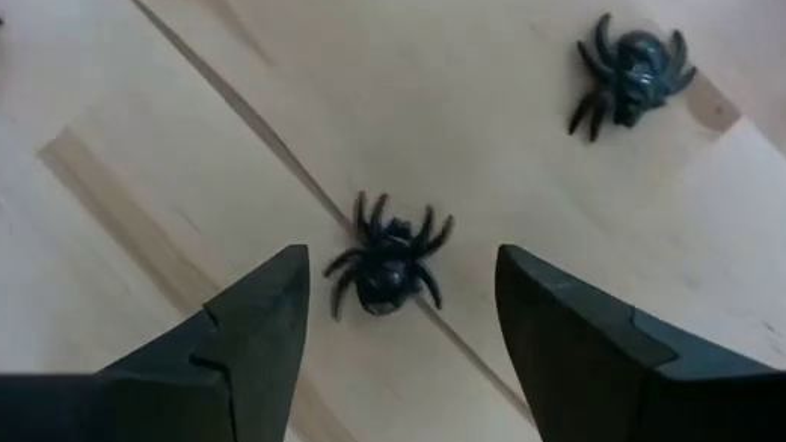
| the black spider at pixel column 388, row 261 sideways correction (inches) | 0.2 to the left |
| the black spider at pixel column 388, row 261 observed depth (inches) | 4.6 |
